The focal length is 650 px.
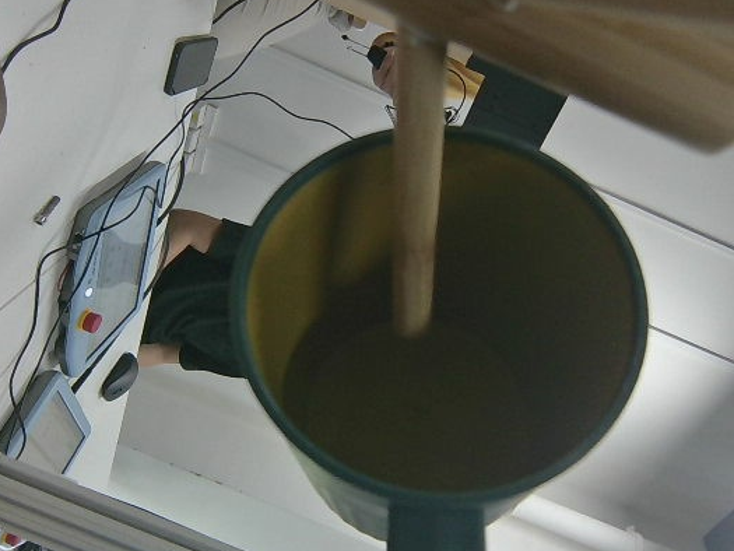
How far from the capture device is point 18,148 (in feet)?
2.120

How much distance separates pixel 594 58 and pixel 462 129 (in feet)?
0.125

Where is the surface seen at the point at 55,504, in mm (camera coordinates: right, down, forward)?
(-261, 192, 548)

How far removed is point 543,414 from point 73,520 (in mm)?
512

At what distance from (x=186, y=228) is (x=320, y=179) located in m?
1.544

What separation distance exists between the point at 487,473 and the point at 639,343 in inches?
2.64

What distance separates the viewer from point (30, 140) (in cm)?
66.1

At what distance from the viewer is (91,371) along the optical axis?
114.9cm

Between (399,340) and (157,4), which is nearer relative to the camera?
(399,340)

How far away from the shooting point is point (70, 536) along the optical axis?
0.556 meters

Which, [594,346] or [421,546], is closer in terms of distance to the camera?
[421,546]

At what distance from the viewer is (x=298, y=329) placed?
16.1cm

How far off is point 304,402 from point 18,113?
577mm

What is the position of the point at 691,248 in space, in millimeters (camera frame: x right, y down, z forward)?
(1215, -102, 2417)

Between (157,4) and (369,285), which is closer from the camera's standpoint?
(369,285)

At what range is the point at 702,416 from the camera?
2.757m

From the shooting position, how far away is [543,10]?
0.312 ft

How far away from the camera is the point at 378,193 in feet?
0.475

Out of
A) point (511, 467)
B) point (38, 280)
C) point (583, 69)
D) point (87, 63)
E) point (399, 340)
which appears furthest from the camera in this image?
point (38, 280)

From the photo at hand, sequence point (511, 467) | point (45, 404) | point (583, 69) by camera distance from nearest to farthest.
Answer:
point (583, 69), point (511, 467), point (45, 404)

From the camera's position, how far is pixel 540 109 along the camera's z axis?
0.937 meters

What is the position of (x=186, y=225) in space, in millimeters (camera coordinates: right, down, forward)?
(-444, -122, 1611)

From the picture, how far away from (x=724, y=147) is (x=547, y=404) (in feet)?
0.257
